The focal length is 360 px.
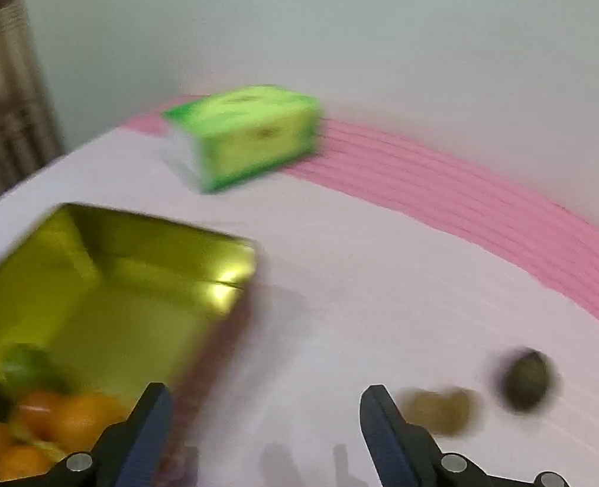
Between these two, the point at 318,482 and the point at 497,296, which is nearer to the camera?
the point at 318,482

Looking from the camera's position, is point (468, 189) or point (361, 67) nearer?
point (468, 189)

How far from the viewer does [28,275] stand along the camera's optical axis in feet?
0.700

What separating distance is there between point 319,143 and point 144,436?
0.338m

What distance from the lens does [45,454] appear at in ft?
0.401

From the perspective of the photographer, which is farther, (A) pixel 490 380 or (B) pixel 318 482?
(A) pixel 490 380

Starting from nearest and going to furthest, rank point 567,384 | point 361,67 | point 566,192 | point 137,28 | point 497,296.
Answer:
point 567,384 → point 497,296 → point 566,192 → point 361,67 → point 137,28

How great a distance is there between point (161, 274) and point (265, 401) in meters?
0.121

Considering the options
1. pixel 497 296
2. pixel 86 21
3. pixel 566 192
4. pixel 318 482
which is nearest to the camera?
pixel 318 482

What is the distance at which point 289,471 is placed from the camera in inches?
5.80

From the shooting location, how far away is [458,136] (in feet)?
1.233

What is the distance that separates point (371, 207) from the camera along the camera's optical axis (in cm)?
30.9

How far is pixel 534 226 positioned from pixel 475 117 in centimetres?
13.4

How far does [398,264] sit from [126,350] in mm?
192

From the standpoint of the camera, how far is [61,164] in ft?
1.311

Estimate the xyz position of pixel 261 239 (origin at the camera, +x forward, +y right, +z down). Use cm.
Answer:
(27.6, -2.9, -0.3)

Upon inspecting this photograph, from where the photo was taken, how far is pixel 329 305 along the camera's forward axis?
0.744ft

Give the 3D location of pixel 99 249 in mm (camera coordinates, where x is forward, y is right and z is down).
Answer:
(260, -159, 1)

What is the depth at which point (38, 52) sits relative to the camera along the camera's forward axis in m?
0.761

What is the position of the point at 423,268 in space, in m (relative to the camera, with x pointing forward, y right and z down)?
(0.254, 0.090, 0.016)

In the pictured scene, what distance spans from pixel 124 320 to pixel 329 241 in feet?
0.515

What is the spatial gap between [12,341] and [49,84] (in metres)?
1.000

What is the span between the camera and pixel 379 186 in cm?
33.7
